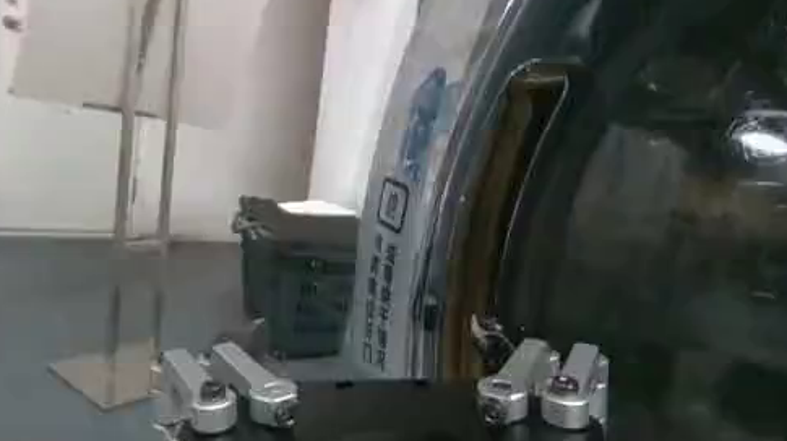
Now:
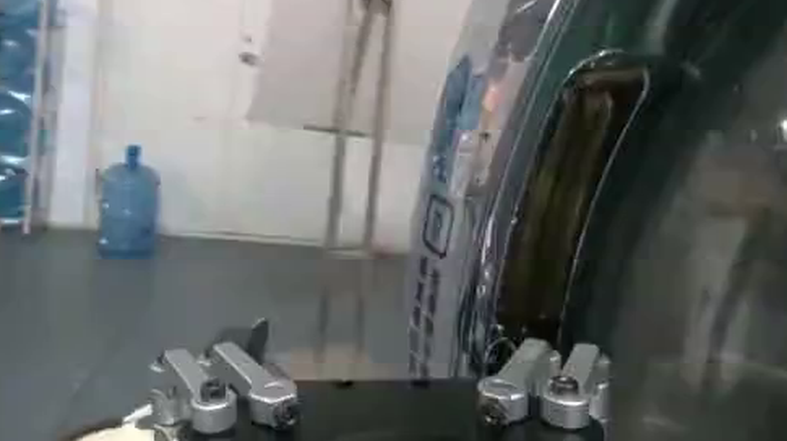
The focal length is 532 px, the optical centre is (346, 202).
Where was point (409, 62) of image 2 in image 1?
[203, 40]
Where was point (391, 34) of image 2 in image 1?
[183, 8]
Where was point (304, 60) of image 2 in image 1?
[81, 28]
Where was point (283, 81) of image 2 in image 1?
[54, 51]
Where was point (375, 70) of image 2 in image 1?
[166, 46]
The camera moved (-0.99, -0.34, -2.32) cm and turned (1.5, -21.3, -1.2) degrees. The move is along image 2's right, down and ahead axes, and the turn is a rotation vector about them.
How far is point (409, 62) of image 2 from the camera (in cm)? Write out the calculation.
In image 1: (203, 40)
Lens distortion: small
Corrected for the turn = (203, 40) rotated by (-1.5, 21.3, 1.2) degrees = (408, 59)
Shift in y = 59 - 62 = -3 px, too small to triangulate
Estimated depth ~ 147.2 cm
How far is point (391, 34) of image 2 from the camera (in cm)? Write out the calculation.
In image 1: (183, 8)
Lens distortion: small
Corrected for the turn = (183, 8) rotated by (-1.5, 21.3, 1.2) degrees = (390, 30)
Shift in y = 30 - 34 = -4 px, too small to triangulate
Estimated depth ~ 141.9 cm
